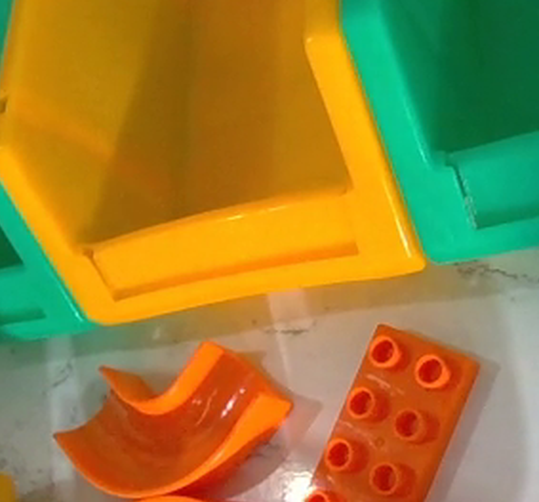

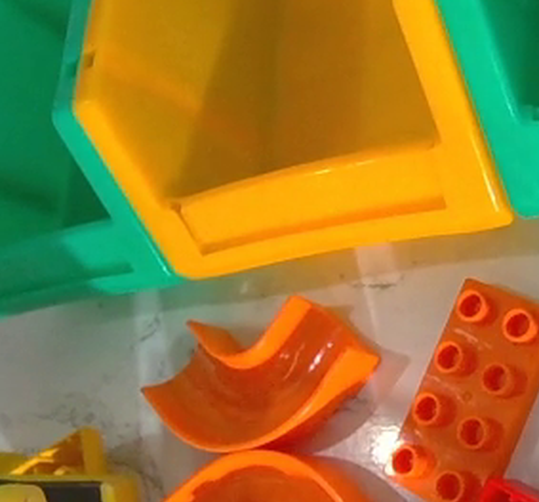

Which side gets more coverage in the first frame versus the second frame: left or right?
Right.
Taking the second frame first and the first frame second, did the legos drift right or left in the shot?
Left.
